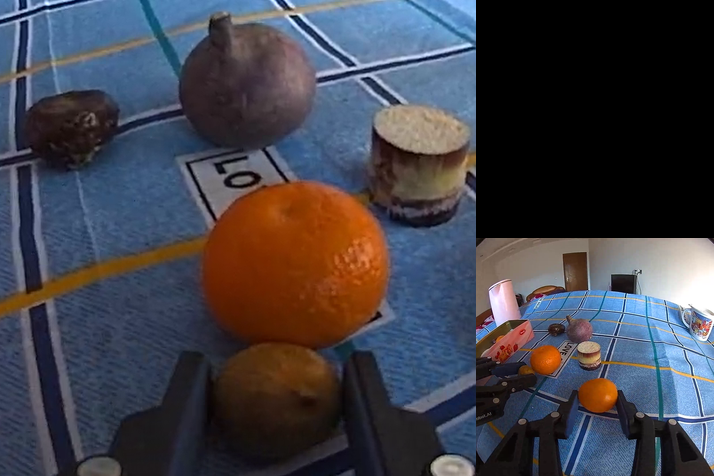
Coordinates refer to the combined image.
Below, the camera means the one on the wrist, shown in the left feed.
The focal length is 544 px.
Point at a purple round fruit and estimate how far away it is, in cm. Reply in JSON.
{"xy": [246, 82], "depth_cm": 17.7}
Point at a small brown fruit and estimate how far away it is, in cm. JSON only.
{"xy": [278, 419], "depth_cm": 10.9}
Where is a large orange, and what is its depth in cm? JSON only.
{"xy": [296, 264], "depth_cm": 12.4}
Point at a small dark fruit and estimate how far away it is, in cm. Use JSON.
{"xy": [71, 128], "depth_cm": 18.6}
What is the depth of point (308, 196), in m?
0.135
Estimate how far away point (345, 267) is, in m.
0.126
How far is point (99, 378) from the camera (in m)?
0.133
